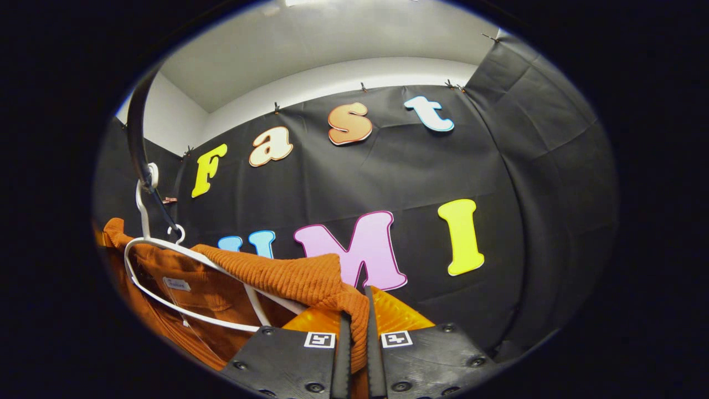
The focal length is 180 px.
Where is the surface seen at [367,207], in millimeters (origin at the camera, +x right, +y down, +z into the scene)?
(41, 13, 598)

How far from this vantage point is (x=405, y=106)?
2.330 ft

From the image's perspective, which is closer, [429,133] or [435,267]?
[435,267]

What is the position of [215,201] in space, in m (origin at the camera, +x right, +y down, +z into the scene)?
(-0.678, -0.015, 0.661)

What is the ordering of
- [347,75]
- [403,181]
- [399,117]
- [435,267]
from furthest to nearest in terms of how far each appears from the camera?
[347,75] → [399,117] → [403,181] → [435,267]

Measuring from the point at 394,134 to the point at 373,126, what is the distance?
3.95 inches

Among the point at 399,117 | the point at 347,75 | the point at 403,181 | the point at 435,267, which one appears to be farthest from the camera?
the point at 347,75

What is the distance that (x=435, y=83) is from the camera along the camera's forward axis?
80.7cm

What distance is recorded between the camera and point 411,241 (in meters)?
0.55

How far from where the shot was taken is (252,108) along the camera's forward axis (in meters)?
1.35

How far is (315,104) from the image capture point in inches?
30.61

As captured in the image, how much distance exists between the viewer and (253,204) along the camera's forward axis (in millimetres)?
655

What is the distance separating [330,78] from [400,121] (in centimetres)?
131.0

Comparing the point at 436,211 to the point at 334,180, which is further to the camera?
the point at 334,180

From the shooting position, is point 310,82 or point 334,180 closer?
point 334,180

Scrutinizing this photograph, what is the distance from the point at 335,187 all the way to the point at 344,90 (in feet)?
2.31

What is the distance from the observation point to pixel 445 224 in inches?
21.39

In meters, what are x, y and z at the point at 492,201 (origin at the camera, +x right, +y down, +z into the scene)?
(0.533, -0.010, 0.541)

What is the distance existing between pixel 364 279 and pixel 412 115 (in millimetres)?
795

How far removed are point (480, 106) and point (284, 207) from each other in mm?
1173

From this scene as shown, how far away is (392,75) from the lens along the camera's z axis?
1.27m

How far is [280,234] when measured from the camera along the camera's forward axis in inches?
24.15

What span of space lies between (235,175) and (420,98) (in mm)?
1033
